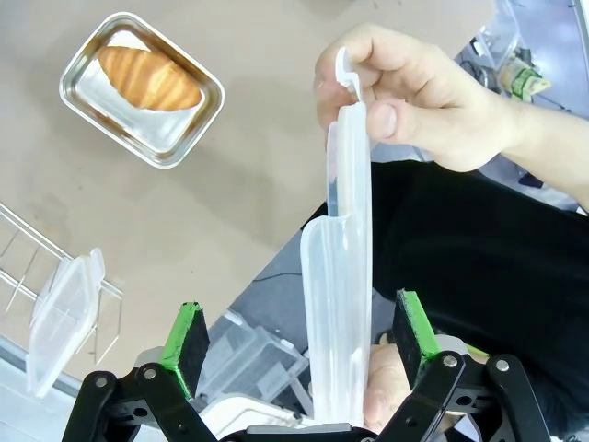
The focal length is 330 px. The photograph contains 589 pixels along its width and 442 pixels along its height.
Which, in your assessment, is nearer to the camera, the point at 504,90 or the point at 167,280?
the point at 167,280

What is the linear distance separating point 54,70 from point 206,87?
0.207 metres

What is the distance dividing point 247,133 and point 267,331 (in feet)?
4.831

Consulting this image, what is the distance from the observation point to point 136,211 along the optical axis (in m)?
0.427

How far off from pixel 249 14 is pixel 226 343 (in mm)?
1522

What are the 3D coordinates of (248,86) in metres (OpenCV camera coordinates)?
(-0.064, -0.197, 0.434)

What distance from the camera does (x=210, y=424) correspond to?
646mm

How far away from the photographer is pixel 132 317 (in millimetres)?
477

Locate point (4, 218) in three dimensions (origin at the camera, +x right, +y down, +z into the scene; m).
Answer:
(-0.398, -0.013, 0.336)

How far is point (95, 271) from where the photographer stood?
0.341 metres

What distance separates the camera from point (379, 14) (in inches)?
18.61

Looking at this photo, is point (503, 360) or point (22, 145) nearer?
point (503, 360)

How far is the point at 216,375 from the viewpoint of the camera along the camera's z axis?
65.20 inches

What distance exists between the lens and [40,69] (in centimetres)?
30.0

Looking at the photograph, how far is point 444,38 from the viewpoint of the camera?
54.8cm

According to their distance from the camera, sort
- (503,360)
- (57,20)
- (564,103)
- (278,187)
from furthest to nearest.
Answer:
1. (564,103)
2. (278,187)
3. (57,20)
4. (503,360)

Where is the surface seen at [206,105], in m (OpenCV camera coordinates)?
(-0.114, -0.160, 0.409)

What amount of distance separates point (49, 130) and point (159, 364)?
1.317 feet

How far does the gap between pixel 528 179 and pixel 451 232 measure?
239.4cm

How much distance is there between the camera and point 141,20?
0.294 meters

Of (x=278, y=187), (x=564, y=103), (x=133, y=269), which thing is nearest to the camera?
(x=133, y=269)

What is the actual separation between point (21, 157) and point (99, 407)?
0.419 m

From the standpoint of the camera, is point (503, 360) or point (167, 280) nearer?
point (503, 360)
